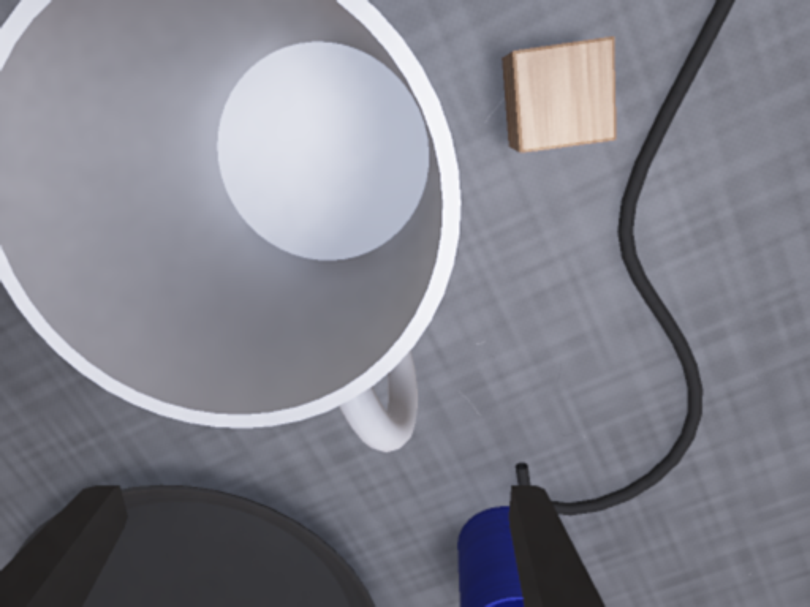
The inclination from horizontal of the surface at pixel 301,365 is 89°.
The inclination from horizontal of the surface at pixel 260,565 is 0°.
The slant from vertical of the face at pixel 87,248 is 1°.
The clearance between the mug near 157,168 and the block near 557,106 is 28 millimetres.
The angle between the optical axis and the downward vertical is 19°.
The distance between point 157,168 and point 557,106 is 133 millimetres.
